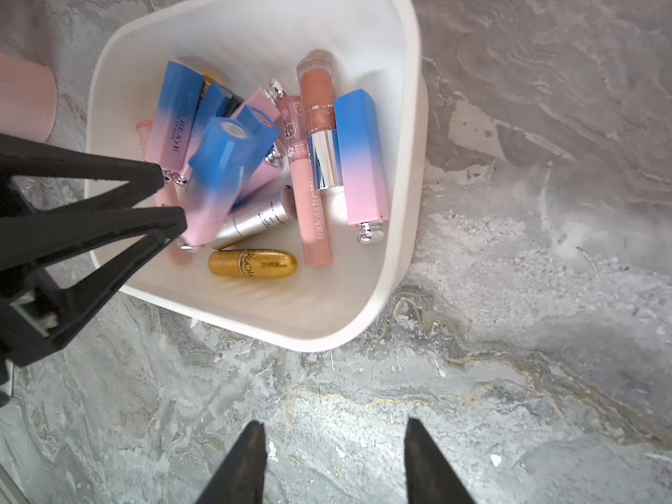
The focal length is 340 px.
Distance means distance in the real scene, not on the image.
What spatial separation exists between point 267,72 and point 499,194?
178 millimetres

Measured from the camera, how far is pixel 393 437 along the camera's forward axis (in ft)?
0.68

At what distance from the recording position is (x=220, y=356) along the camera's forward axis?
0.28 m

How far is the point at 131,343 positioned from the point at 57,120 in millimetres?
282

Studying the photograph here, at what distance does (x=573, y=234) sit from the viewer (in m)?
0.16

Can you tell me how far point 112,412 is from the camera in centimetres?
36.2

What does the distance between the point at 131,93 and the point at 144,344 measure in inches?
8.42

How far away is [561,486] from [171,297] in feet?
0.76

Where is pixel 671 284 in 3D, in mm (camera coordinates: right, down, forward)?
(143, 13, 142)

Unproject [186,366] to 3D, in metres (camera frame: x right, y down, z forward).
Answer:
(-0.134, 0.095, 0.300)

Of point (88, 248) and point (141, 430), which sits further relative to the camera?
point (141, 430)

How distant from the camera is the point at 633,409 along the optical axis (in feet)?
0.49

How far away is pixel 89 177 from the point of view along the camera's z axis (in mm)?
156

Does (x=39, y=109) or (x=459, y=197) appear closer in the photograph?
(x=459, y=197)

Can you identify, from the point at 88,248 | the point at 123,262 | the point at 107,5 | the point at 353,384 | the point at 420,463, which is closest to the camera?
the point at 420,463

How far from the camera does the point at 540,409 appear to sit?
0.17 m

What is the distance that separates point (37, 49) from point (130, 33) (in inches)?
13.55

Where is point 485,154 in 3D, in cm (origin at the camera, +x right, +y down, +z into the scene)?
(7.9, -4.8, 17.6)

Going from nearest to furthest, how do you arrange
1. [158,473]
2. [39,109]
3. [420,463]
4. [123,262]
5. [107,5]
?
[420,463]
[123,262]
[158,473]
[107,5]
[39,109]

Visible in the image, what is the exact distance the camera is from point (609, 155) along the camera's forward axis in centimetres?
15.1

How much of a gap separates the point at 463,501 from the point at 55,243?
0.14m

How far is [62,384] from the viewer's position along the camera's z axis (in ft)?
1.37

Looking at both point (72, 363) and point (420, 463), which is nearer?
point (420, 463)
